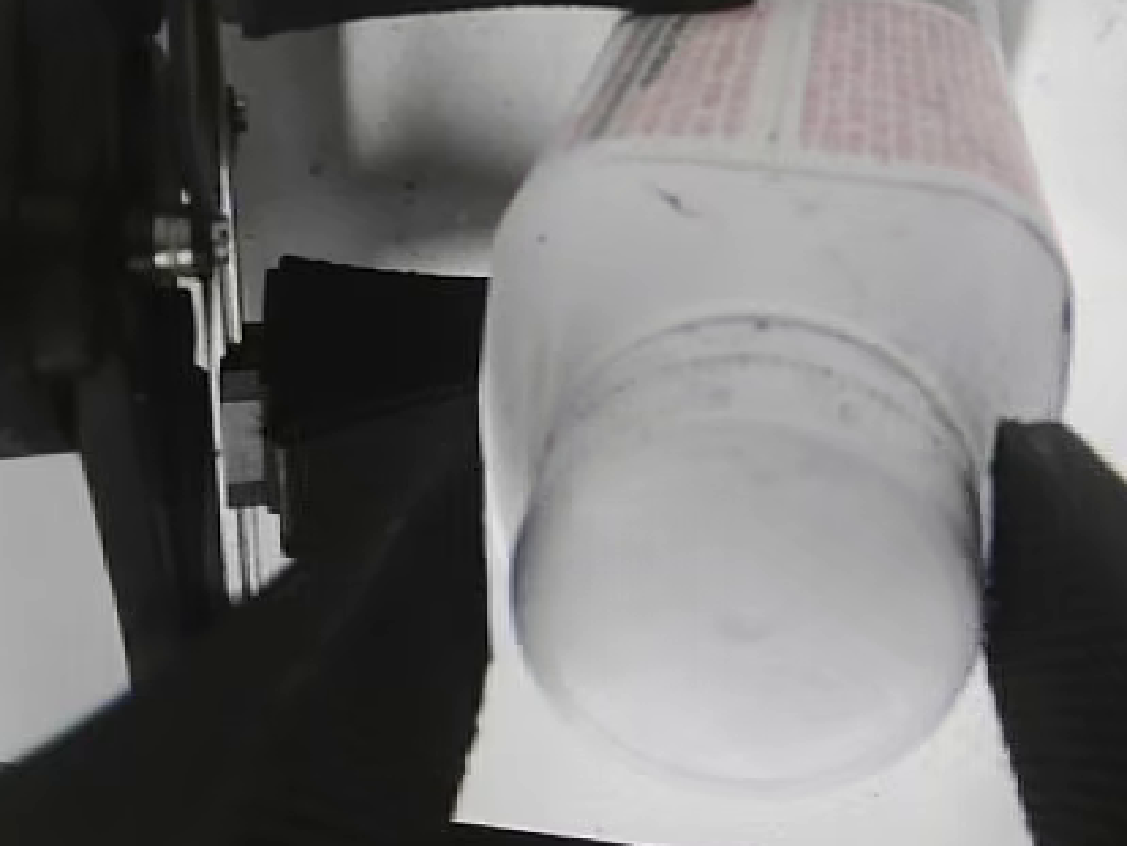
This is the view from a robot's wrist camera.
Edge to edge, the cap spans 37 mm.
